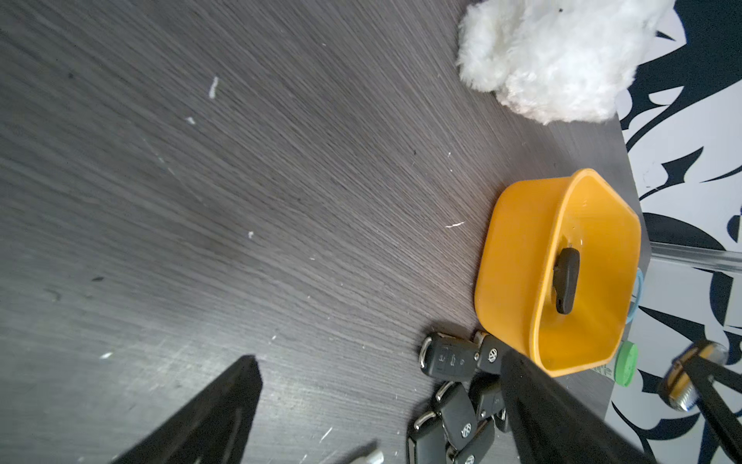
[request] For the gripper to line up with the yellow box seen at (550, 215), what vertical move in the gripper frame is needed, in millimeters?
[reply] 6 mm up
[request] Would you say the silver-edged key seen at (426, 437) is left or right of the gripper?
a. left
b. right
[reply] b
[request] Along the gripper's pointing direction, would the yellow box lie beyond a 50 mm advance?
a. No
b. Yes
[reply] b
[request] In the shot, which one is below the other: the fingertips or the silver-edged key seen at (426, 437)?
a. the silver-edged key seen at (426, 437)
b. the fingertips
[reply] a
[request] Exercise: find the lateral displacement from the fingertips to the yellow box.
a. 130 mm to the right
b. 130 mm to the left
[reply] a
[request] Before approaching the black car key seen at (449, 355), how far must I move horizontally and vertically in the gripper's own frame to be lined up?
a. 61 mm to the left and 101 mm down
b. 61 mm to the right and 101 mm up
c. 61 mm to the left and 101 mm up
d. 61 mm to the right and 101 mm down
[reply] d
